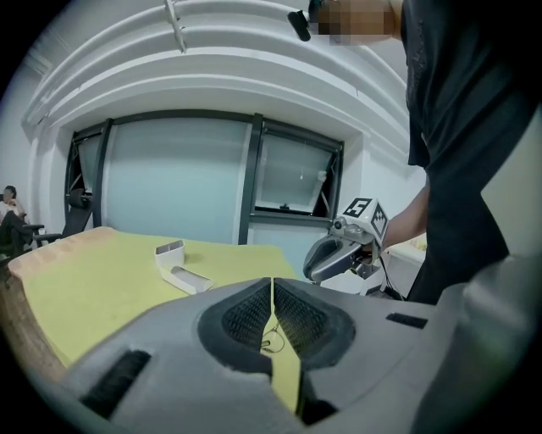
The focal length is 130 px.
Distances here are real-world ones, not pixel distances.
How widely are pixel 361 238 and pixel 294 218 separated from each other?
937mm

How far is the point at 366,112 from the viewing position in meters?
0.80

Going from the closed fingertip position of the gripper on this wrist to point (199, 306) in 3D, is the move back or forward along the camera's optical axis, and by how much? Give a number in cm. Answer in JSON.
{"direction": "back", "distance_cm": 5.6}

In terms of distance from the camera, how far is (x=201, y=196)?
1017 mm

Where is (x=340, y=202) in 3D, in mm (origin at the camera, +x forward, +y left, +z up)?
(1193, -694, 141)

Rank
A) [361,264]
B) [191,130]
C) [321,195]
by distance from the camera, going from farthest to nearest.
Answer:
1. [321,195]
2. [191,130]
3. [361,264]

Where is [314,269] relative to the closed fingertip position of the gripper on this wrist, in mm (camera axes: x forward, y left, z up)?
(88, -64, -36)

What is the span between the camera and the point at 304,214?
4.788 feet

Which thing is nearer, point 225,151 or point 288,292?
point 288,292

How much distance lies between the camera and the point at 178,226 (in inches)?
39.69

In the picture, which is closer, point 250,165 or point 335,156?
point 250,165

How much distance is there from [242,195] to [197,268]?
0.66 meters

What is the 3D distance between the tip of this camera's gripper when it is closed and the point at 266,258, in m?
0.59

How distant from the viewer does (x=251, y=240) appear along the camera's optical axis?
3.785 ft

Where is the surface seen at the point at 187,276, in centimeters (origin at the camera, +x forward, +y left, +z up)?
(38.5, 29.8, -21.7)

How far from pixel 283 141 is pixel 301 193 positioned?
0.59 metres

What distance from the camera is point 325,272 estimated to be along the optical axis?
7.46 inches

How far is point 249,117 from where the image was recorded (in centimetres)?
94.8

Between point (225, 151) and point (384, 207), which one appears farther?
point (384, 207)

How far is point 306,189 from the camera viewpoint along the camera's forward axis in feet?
4.56

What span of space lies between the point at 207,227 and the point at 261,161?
2.655 feet

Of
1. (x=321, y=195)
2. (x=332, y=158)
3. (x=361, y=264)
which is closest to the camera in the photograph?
(x=361, y=264)

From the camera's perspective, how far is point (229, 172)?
104.2 cm

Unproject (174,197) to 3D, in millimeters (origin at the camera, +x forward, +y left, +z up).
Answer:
(960, 851, 168)

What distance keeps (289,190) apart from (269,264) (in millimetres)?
935

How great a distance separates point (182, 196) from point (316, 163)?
53.46 inches

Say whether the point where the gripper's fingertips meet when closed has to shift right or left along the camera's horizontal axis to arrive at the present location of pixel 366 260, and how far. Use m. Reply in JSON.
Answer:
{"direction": "right", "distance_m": 0.170}
